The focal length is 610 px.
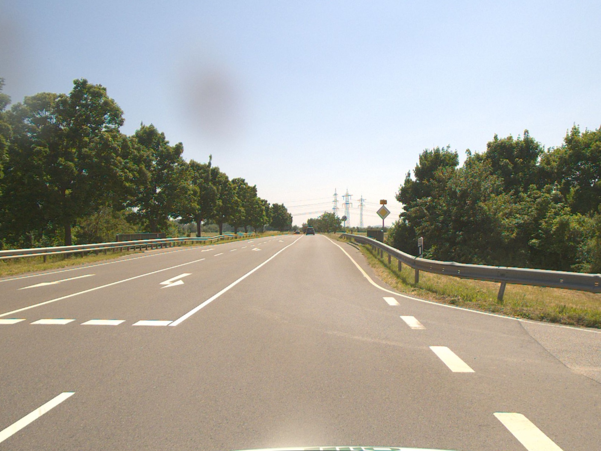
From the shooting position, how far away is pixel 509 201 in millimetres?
37293

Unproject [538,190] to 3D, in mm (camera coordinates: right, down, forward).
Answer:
(15344, -2161, 38714)

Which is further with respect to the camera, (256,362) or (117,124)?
(117,124)

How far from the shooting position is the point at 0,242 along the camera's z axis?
3465 cm

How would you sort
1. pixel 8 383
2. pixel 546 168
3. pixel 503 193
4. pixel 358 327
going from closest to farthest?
1. pixel 8 383
2. pixel 358 327
3. pixel 546 168
4. pixel 503 193

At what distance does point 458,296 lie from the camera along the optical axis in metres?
13.4

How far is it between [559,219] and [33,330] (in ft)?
97.7

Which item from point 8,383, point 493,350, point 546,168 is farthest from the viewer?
point 546,168

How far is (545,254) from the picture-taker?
3355 cm

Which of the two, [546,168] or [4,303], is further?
[546,168]

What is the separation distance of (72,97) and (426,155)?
3226cm

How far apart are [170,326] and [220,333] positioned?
44.0 inches

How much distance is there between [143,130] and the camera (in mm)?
51887

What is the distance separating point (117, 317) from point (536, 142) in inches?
1396

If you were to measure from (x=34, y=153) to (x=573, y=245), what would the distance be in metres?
28.5

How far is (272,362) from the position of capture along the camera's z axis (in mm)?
7071

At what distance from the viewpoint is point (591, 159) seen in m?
39.4

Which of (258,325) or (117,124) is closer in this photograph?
(258,325)

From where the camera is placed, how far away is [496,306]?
11.9 metres

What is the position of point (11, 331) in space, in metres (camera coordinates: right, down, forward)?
(-4.22, 1.48, 9.01)

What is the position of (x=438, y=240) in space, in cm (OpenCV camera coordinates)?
(883, 91, 3837)

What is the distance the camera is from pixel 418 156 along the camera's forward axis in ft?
185

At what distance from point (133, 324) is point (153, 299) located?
3.50m
